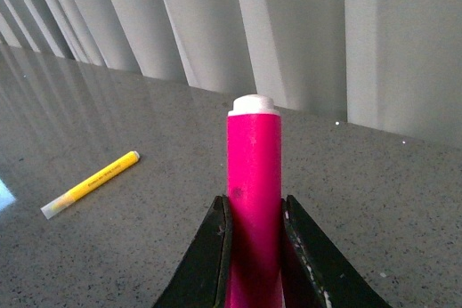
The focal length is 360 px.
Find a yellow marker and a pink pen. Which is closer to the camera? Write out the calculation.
Yellow marker: pixel (91, 184), depth ≈ 45.3 cm
Pink pen: pixel (252, 194), depth ≈ 9.1 cm
Comparison: 9.1 < 45.3
Closer to the camera: pink pen
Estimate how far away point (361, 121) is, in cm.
44.8
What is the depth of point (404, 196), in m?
0.34
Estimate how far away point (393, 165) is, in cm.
37.5
